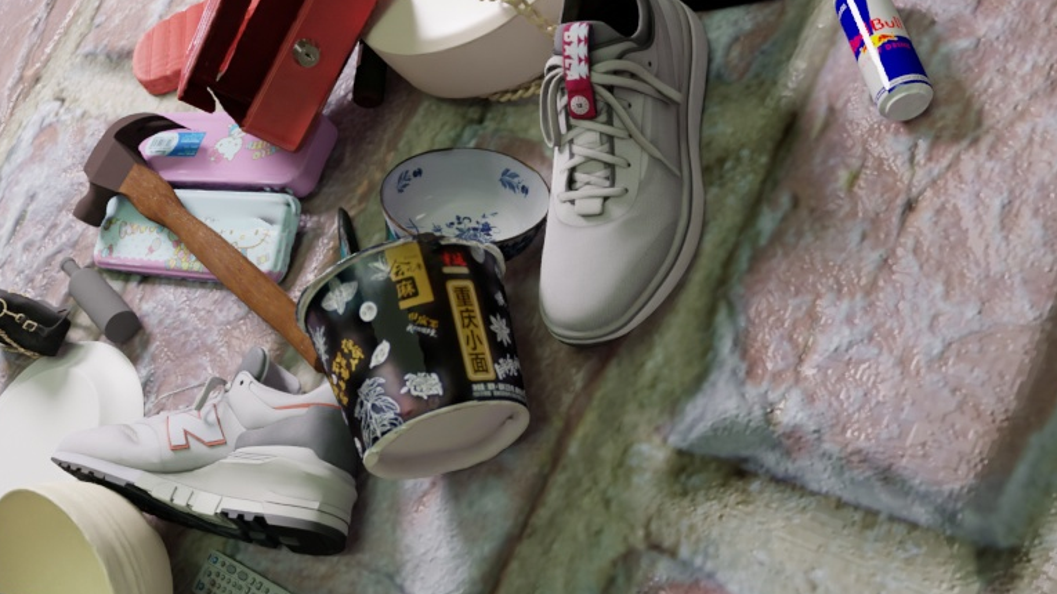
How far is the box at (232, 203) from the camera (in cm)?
103.2
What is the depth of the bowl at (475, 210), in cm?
85.1
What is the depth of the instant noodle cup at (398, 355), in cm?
78.0
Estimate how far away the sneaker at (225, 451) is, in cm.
87.2
